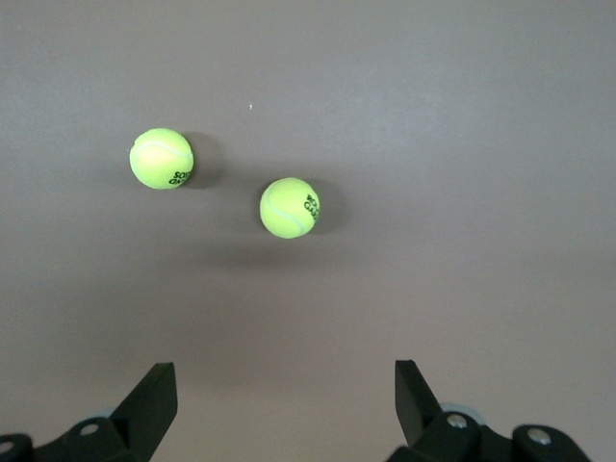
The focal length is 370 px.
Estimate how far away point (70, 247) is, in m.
0.480
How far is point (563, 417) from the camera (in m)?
0.520
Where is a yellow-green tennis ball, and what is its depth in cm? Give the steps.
Position in the image: (161, 154)
Opposite edges: (129, 158), (192, 158)
Span in pixels = 192 − 129 = 63 px
True span ≈ 6.6 cm
Distance = focal length × true span / span in pixels = 370 × 6.6 / 63 = 38.8 cm
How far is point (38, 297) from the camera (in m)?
0.498
